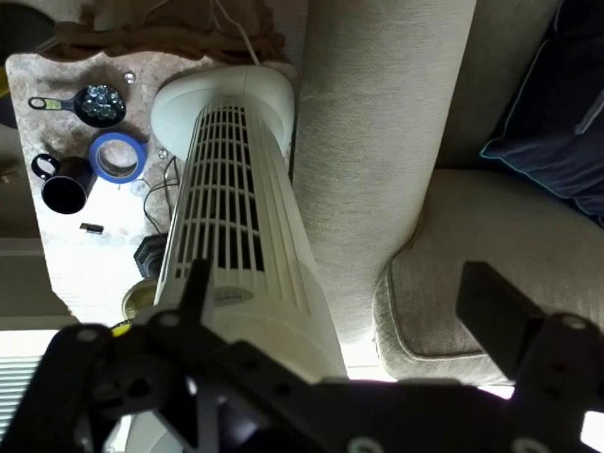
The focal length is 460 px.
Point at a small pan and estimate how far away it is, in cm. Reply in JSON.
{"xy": [38, 102], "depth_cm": 86.7}
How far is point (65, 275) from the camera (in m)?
1.05
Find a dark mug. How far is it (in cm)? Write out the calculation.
Location: (72, 178)
Endpoints: (59, 213), (65, 158)
Size in pixels = √((65 − 59)² + (213 − 158)²) = 55 px
Physical size ≈ 10.7 cm
Depth = focal length × physical size ÷ size in pixels = 460 × 10.7 ÷ 55 = 89.5 cm
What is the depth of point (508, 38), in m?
0.91
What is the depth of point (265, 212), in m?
0.40
